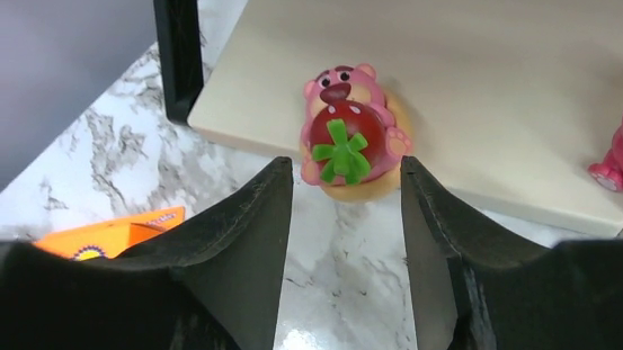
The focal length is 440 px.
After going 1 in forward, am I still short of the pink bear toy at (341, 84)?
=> yes
